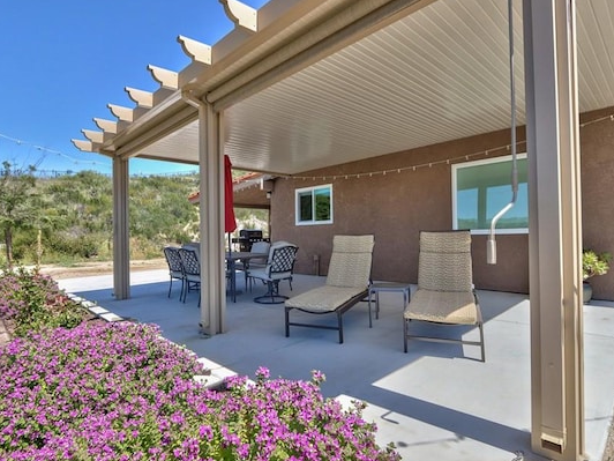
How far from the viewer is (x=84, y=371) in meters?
2.18

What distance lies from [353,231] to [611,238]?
5.13m

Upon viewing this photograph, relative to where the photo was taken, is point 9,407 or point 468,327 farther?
point 468,327

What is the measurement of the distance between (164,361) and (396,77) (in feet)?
13.4

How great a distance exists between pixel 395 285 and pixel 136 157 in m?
5.93

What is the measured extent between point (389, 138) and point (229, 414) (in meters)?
6.65

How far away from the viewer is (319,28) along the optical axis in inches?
121

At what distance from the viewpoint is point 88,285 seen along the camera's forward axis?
8.90 m

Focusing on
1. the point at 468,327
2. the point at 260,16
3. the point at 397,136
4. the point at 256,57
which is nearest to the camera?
the point at 260,16

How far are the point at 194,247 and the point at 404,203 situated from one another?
4.91 metres

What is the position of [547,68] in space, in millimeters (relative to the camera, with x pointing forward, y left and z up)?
(1957, -1285, 865)

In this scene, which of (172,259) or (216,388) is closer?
(216,388)

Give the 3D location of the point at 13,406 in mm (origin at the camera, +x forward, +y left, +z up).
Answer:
(1836, 1616, -965)

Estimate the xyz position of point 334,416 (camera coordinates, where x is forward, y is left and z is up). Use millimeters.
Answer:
(1538, -117, -817)

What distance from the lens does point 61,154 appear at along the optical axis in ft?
32.7

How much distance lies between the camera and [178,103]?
4.83m

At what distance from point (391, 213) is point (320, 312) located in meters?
5.05

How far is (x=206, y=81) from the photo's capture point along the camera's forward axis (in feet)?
13.4

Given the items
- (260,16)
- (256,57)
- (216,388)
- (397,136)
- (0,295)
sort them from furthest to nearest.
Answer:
(397,136) → (0,295) → (256,57) → (260,16) → (216,388)

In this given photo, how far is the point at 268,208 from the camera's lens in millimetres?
16179

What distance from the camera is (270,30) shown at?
3.11m

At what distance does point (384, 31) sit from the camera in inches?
133

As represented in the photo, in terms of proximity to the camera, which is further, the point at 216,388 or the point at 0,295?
the point at 0,295
